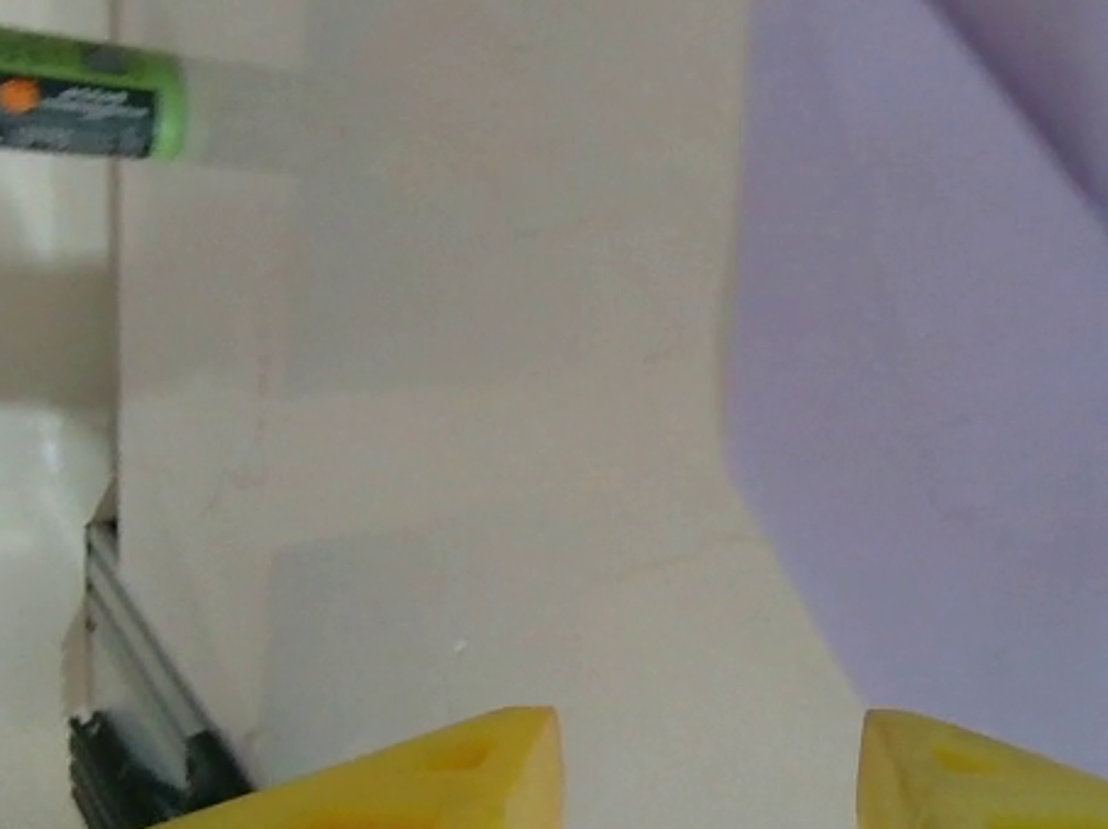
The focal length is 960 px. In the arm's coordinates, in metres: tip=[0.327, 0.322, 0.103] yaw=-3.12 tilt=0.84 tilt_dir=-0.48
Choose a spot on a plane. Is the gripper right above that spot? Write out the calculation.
Plane: at (972, 387)
Where the gripper would land: (1089, 578)
Error right in the image: about -0.022 m
Error up in the image: about 0.030 m
Image right, in the arm's axes = (cos(yaw), sin(yaw)) = (cos(-3.12), sin(-3.12)) = (-1.000, -0.022)
Image up, in the arm's axes = (-sin(yaw), cos(yaw)) = (0.022, -1.000)
Move = error right * image right + error up * image up = -0.022 * (-1.000, -0.022) + 0.030 * (0.022, -1.000) = (0.023, -0.030) m
Goal = tip + move = (0.327, 0.322) + (0.023, -0.030) = (0.350, 0.292) m
Length of the move = sqrt(0.023^2 + (-0.030)^2) = 0.038 m
Lined up (within 0.02 m)? 0.038 >= 0.02, so no
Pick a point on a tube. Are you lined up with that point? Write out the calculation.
Tube: at (55, 89)
Where the gripper would land: (1089, 578)
Error right in the image: about -0.415 m
Error up in the image: about 0.135 m
Image right, in the arm's axes = (cos(yaw), sin(yaw)) = (cos(-3.12), sin(-3.12)) = (-1.000, -0.022)
Image up, in the arm's axes = (-sin(yaw), cos(yaw)) = (0.022, -1.000)
Move = error right * image right + error up * image up = -0.415 * (-1.000, -0.022) + 0.135 * (0.022, -1.000) = (0.418, -0.126) m
Goal = tip + move = (0.327, 0.322) + (0.418, -0.126) = (0.745, 0.196) m
Length of the move = sqrt(0.418^2 + (-0.126)^2) = 0.437 m
Lined up (within 0.02 m)? 0.437 >= 0.02, so no
